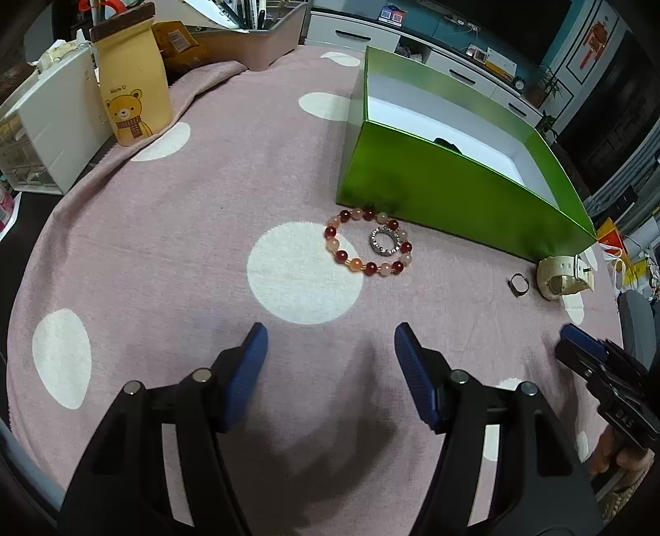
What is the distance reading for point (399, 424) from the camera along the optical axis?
122 mm

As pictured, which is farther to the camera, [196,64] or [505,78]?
[505,78]

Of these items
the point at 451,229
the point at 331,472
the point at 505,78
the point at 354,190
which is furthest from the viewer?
the point at 505,78

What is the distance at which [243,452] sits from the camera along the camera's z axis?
0.099 meters

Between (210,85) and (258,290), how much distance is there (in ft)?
0.847

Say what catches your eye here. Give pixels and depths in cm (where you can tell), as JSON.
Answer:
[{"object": "pink dotted cloth", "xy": [185, 230], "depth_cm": 14.9}, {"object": "tan tray", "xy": [264, 37]}, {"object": "yellow bag", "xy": [132, 78]}, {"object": "green box", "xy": [453, 193], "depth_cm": 15.4}, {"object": "dark ring", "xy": [518, 284]}, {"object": "cream watch", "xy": [565, 278]}]

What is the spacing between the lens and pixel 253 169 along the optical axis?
184 mm

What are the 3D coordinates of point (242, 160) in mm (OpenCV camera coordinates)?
(-71, -82, 186)

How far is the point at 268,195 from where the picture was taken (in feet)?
0.573

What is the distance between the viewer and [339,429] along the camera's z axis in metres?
0.116

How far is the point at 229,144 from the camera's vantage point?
0.192 meters

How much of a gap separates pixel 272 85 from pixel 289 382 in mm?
318

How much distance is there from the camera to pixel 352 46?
1.237 m

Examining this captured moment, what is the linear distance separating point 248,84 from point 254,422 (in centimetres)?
34.2

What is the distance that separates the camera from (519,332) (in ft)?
0.550

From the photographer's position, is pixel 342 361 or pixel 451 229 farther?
pixel 451 229

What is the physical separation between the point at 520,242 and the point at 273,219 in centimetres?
21.5

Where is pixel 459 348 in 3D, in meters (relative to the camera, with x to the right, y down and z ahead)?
(0.089, 0.060, 0.151)
